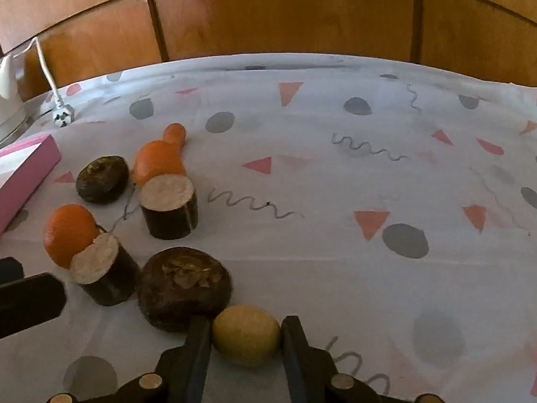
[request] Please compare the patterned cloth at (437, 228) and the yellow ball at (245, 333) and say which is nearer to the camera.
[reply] yellow ball
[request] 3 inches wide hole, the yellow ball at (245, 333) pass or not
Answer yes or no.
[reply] yes
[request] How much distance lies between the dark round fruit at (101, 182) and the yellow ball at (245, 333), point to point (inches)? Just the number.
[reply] 6.4
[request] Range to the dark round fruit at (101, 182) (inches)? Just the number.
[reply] 8.0
